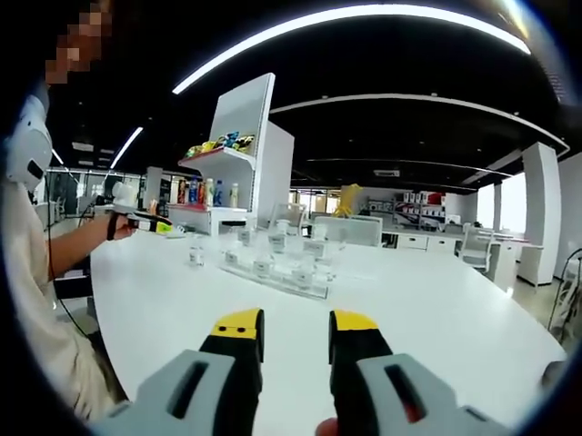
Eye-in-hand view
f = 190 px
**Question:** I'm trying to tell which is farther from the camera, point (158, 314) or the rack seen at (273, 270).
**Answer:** the rack seen at (273, 270)

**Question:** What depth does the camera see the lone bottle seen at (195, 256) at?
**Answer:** about 49.4 cm

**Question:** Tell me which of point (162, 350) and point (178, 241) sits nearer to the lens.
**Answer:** point (162, 350)

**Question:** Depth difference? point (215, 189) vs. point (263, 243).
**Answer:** about 89.1 cm

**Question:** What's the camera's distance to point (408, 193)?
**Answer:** about 493.6 cm

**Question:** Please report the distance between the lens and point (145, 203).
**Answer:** about 548.4 cm

